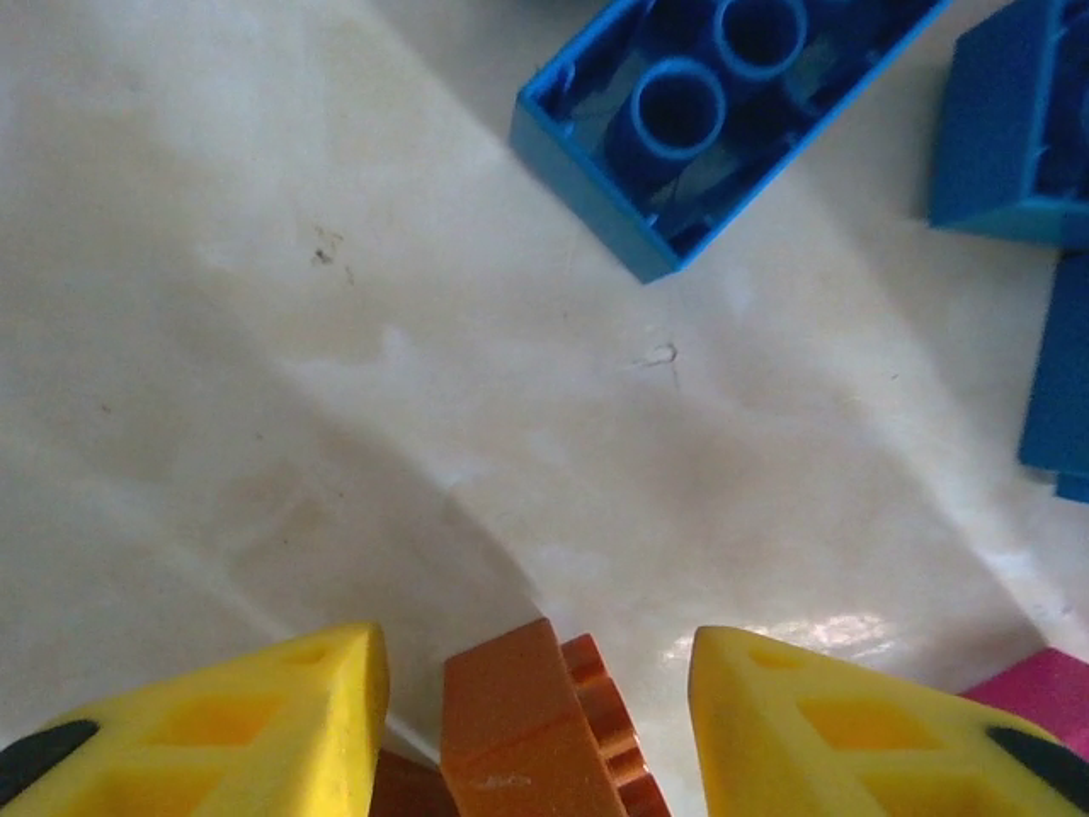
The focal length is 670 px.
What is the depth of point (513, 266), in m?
0.110
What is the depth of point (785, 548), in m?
0.119
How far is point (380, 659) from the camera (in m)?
0.090
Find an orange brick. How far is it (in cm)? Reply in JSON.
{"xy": [538, 732], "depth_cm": 8.2}
